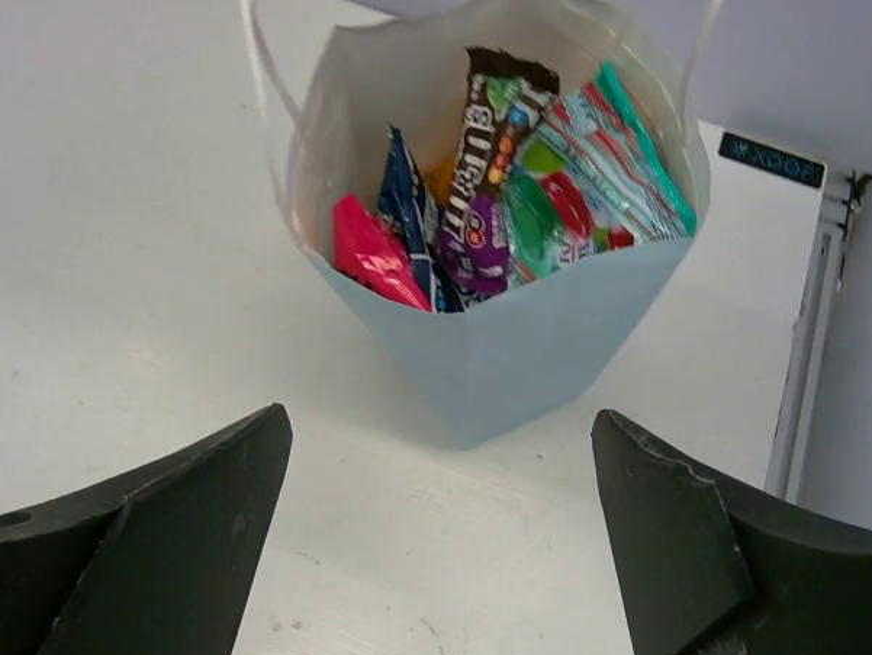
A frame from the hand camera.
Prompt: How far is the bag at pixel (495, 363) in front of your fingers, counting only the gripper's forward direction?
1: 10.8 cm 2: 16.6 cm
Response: 1

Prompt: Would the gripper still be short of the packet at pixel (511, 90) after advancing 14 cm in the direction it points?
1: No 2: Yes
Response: 2

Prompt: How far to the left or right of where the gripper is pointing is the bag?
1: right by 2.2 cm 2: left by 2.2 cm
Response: 1

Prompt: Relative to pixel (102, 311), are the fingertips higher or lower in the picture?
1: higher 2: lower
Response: 2

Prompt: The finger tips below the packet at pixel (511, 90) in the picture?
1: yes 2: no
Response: 1

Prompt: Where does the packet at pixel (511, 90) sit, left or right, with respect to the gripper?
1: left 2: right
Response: 2

